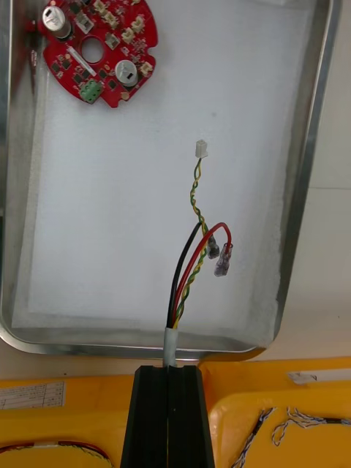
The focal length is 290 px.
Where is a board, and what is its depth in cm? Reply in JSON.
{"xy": [96, 52], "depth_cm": 23.0}
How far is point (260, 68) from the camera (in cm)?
25.3
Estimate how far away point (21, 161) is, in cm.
23.2
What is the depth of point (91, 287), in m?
0.27
